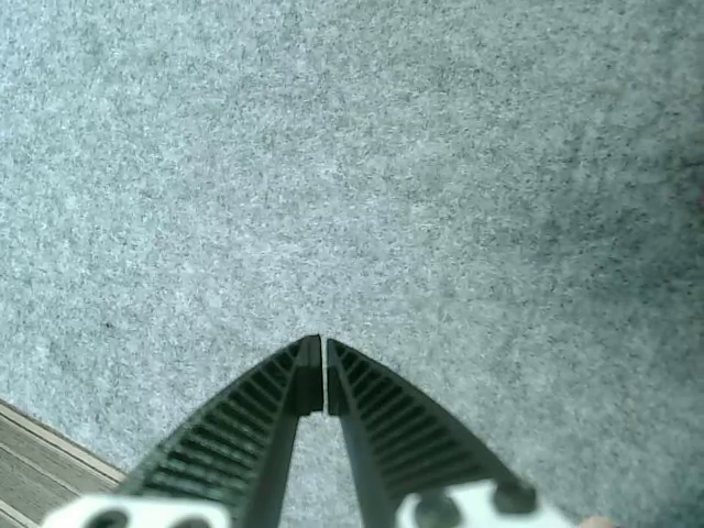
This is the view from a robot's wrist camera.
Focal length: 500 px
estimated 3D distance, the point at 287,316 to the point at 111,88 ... 6.8in
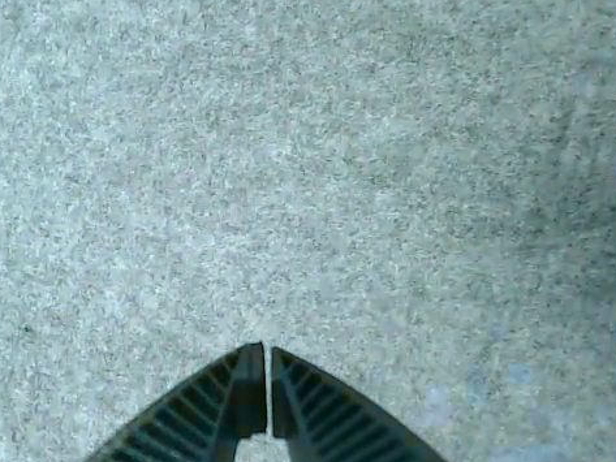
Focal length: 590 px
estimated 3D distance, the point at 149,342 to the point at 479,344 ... 6.0in
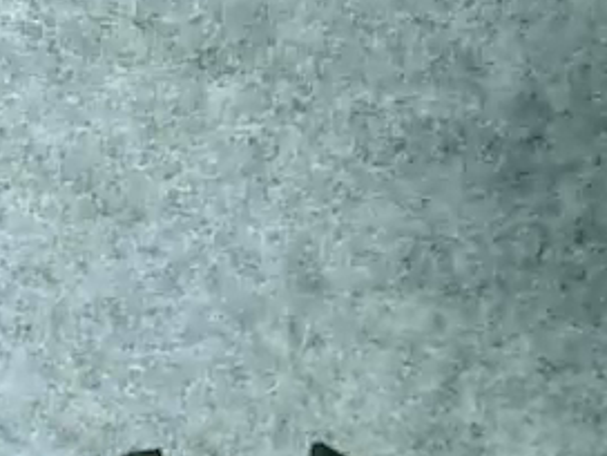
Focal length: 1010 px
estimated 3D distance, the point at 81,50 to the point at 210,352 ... 2.7in
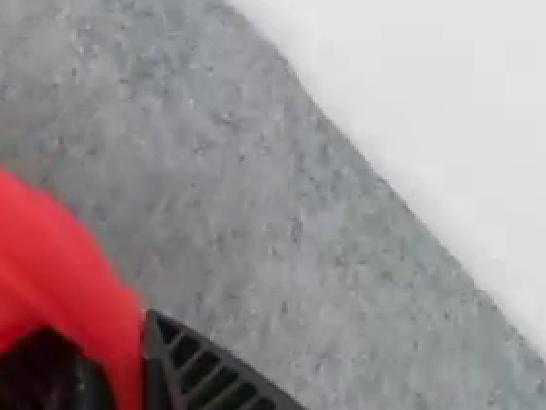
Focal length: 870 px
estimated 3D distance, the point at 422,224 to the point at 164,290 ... 5.4in
